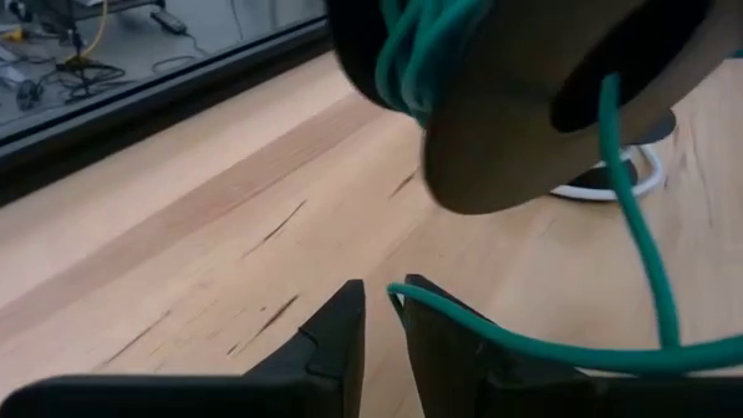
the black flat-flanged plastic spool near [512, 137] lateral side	Right
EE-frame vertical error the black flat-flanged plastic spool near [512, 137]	Up 0.047 metres
